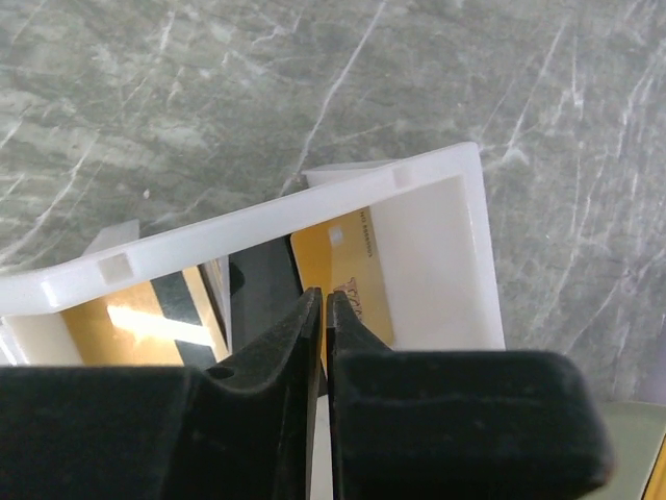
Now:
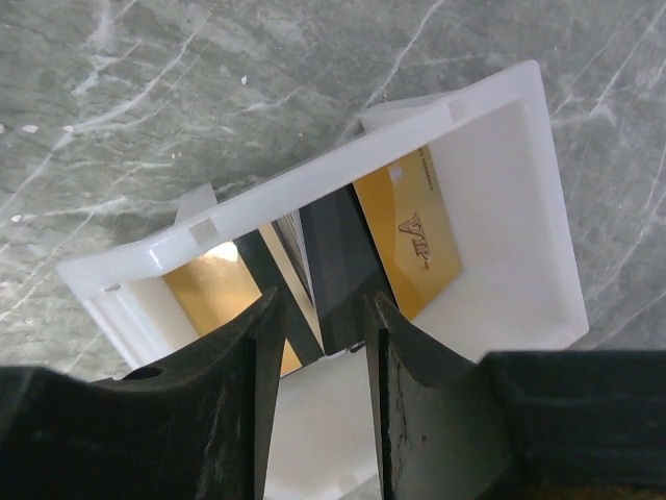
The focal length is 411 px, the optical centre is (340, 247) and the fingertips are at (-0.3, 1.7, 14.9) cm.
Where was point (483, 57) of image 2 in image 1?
[391, 126]
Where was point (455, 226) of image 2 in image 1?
[388, 292]
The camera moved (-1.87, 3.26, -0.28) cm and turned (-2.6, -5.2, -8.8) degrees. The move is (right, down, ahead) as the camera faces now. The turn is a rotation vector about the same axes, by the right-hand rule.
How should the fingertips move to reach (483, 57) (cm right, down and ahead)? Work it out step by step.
Match in image 1: (391, 126)
Lens distortion: small
Without the rotation = (391, 126) rotated by (2.6, 5.2, 8.8) degrees = (450, 116)
Parallax in y = 116 - 57 = 59 px
Pixels from centre = 116 - 247 = -131 px
Depth = (focal length * move down - pixels from centre * move ahead) / parallax = (411 * 3.26 - (-131) * (-0.28)) / 59 = (1339.86 - 36.68) / 59 = 1303.18 / 59 = 22.1 cm
Right of the camera = (x - centre x) * depth / focal length = (483 - 340) * 22.1 / 411 = 7.7 cm
Down from the camera = (y - centre y) * depth / focal length = (57 - 247) * 22.1 / 411 = -10.2 cm
Offset = (right, down, depth) - fingertips = (7.7, -10.2, 22.1) - (-0.3, 1.7, 14.9) = (8.0, -11.9, 7.2) cm
Between the fingers? no
